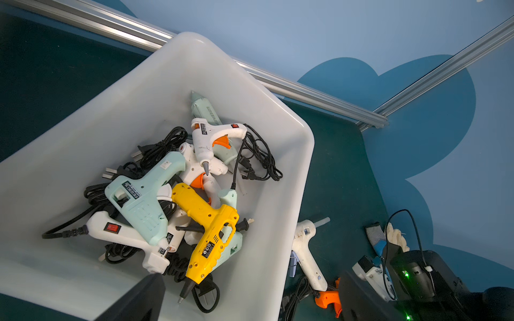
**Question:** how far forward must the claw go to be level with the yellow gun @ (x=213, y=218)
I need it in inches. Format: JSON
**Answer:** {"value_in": 5.8}

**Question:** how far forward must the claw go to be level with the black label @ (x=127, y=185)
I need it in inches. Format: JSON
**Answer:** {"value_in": 5.6}

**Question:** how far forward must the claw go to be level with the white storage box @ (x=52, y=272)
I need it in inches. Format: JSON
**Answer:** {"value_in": 1.7}

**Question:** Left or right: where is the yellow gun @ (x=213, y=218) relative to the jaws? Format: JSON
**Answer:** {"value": "left"}

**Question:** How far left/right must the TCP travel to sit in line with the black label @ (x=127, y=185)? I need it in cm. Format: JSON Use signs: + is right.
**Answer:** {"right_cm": -16.6}

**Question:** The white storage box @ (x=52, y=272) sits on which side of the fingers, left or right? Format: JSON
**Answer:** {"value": "left"}

